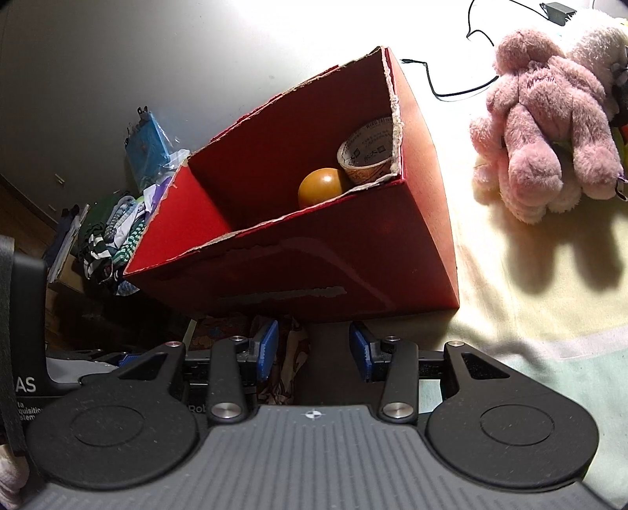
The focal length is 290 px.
Prompt: What's the camera depth reading for point (345, 444)? A rough figure will do.
Response: 5 cm

Prompt: Next, the distance between point (248, 462) and point (494, 172). A rough figure will do.
Response: 24 cm

Prompt: Which is nearest the camera out of point (322, 16) and point (248, 462)?
Response: point (248, 462)

